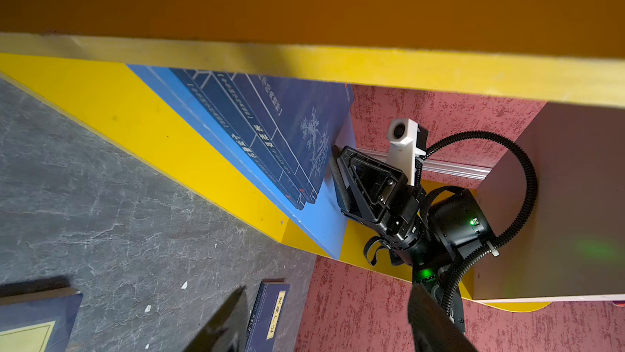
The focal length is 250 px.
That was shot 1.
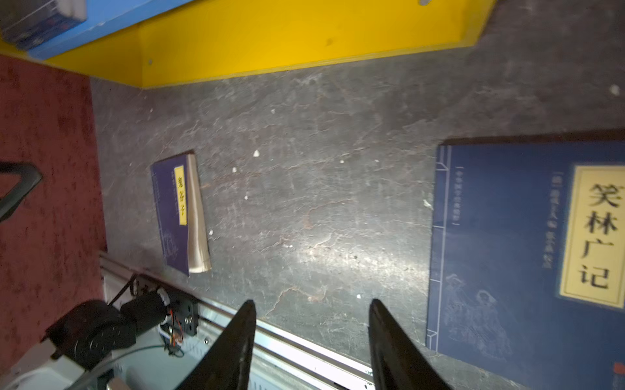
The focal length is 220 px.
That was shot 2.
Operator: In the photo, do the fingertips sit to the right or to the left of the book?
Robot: Left.
